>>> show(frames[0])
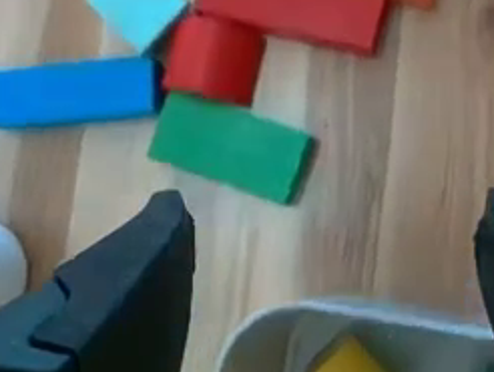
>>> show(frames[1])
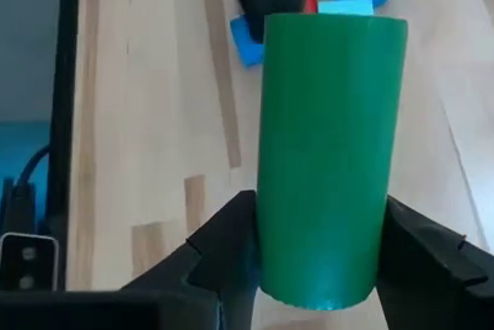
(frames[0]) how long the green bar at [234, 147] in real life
The physical length of the green bar at [234, 147] comes to roughly 6.3 centimeters.
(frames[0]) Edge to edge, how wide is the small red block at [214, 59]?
In reality, the small red block at [214, 59] is 3.6 centimeters wide.
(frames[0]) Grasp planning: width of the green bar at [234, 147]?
To grasp the green bar at [234, 147], the gripper must open about 3.0 centimeters.
